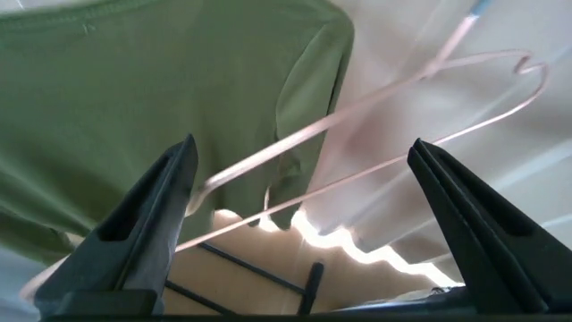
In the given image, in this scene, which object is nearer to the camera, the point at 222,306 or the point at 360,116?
the point at 360,116

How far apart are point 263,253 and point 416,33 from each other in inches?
33.32

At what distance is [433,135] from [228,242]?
2.489ft

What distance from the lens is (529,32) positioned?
0.304 meters

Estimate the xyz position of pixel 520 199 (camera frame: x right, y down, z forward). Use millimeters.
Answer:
(448, 75, 543)

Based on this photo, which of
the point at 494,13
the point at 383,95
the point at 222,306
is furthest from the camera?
the point at 222,306

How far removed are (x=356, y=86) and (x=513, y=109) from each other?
0.213 meters

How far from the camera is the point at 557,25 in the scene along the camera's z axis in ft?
0.957

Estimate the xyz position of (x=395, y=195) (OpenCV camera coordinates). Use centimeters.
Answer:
(25.4, 8.0, 66.4)

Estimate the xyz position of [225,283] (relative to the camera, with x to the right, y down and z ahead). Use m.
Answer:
(-0.195, 0.403, 0.949)

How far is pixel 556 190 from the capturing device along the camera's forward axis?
49.3 cm

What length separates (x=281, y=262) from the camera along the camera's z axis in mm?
1005

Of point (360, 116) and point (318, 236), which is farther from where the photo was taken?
point (318, 236)

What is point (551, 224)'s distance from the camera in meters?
0.583

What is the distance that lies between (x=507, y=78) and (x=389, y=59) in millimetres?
144

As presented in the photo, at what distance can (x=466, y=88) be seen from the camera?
0.384 meters

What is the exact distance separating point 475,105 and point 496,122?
45 mm

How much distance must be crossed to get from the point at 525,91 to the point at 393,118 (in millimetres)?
169

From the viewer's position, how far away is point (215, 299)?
0.925m

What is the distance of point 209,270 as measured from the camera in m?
0.955

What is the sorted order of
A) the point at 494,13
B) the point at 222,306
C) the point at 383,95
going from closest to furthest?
the point at 494,13 → the point at 383,95 → the point at 222,306

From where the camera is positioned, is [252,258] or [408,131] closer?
[408,131]

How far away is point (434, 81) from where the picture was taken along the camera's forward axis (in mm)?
390
